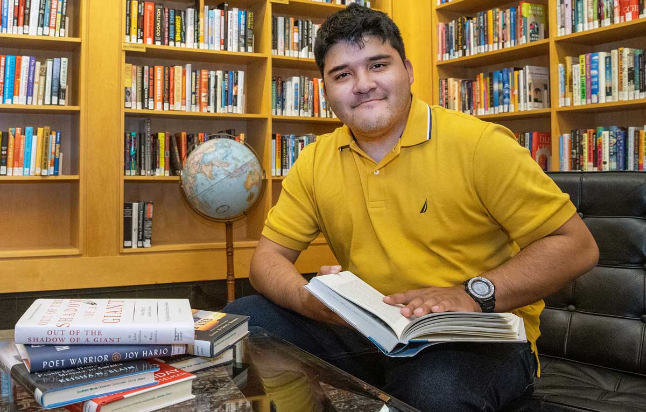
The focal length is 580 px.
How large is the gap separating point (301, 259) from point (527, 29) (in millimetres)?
1969

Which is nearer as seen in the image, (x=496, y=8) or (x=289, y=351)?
(x=289, y=351)

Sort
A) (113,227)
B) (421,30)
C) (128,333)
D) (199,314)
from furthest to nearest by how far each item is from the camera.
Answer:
(421,30) > (113,227) > (199,314) > (128,333)

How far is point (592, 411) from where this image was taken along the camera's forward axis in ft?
4.06

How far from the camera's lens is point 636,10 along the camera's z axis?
2967 millimetres

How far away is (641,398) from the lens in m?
1.34

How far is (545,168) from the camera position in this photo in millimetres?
3465

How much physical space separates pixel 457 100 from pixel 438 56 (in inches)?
14.0

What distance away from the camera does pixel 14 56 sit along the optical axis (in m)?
3.21

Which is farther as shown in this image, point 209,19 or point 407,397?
point 209,19

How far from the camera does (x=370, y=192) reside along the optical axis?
5.20 ft

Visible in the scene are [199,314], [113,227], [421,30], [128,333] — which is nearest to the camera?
[128,333]

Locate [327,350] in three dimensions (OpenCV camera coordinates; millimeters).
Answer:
(10, 368, 1473)

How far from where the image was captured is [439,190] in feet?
4.90

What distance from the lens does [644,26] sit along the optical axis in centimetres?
300

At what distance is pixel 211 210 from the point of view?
9.94 ft

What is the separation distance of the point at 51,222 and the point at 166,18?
4.75 ft

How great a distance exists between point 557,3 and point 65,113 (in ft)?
9.76

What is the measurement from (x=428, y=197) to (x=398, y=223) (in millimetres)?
105

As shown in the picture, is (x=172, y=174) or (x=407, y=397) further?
(x=172, y=174)

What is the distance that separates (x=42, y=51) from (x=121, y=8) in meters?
0.62

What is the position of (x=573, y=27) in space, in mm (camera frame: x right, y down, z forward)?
(1399, -995, 3225)

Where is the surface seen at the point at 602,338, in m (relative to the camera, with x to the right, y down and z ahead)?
(0.75, 0.36, 1.56)
